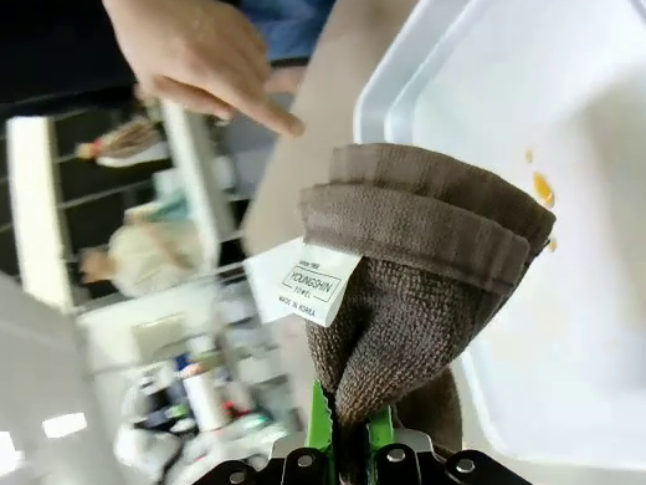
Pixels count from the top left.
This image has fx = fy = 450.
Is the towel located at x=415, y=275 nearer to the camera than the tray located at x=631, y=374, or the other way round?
the towel

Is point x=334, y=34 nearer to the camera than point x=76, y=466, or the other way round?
point x=334, y=34

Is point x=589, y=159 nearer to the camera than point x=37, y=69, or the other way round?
point x=589, y=159

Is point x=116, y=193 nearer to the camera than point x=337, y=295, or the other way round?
point x=337, y=295

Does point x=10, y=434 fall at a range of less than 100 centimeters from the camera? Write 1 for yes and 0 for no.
0

